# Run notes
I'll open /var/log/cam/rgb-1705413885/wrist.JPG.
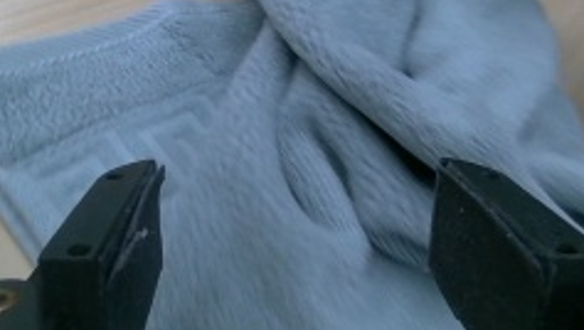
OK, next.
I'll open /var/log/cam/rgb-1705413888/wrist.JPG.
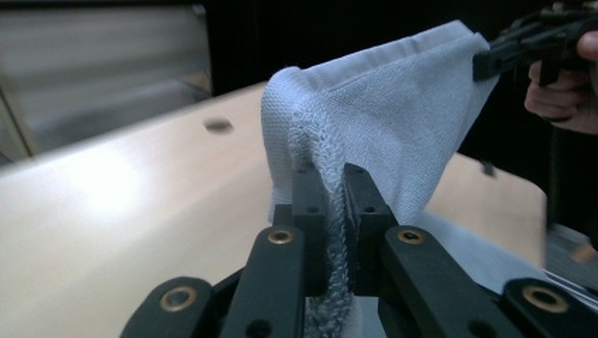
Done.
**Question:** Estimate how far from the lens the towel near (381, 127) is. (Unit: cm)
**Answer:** 18.8

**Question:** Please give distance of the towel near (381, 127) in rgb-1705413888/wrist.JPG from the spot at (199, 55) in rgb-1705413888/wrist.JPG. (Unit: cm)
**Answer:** 193.7

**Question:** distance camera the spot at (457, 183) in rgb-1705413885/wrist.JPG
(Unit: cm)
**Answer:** 9.2

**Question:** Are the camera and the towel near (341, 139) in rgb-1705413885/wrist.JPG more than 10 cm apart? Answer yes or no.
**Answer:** yes

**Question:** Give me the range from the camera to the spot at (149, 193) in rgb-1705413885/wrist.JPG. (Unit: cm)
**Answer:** 8.9

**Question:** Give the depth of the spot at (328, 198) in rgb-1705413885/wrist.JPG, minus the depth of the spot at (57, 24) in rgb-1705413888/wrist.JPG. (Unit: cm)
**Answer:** -104.5

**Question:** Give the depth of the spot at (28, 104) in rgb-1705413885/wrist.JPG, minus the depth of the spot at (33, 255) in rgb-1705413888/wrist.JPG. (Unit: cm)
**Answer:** -9.9

